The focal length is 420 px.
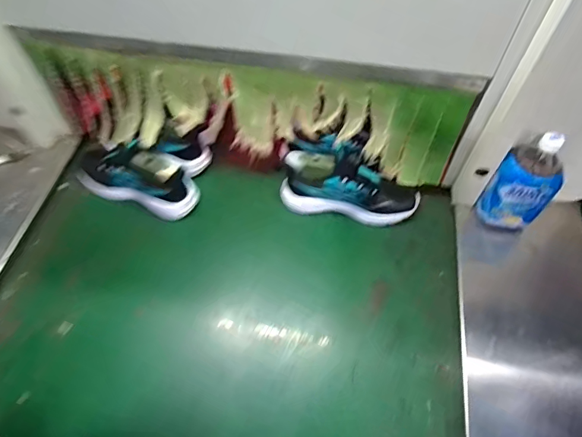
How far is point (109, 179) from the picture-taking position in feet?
2.61

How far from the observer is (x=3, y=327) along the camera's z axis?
703 mm

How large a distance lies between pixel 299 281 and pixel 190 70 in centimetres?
41.9

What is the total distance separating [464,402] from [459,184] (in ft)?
1.25

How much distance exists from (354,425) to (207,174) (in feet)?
1.79

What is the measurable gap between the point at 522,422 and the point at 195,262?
0.57m

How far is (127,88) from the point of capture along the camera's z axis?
2.541ft

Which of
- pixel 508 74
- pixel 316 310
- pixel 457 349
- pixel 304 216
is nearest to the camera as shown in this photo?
pixel 508 74

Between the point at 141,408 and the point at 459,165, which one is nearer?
the point at 141,408

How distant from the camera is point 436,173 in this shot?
2.689 ft

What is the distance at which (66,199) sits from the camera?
826 mm

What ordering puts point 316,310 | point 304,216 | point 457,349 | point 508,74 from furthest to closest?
point 304,216
point 316,310
point 457,349
point 508,74

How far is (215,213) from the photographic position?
0.84 m

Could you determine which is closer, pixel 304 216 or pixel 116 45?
pixel 116 45

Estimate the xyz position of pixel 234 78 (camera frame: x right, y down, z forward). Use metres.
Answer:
(-0.098, -0.242, 0.728)

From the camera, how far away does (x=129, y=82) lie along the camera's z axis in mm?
763

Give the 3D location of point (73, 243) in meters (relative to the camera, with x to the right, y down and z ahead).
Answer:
(-0.405, 0.047, 0.785)

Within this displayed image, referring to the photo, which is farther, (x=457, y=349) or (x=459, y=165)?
(x=459, y=165)

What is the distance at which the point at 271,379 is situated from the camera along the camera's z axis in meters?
0.67

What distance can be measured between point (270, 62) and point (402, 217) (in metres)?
0.37

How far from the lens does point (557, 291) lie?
720 mm

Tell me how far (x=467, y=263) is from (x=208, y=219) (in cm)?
48.8

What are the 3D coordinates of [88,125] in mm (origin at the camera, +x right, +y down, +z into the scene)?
(-423, -194, 878)
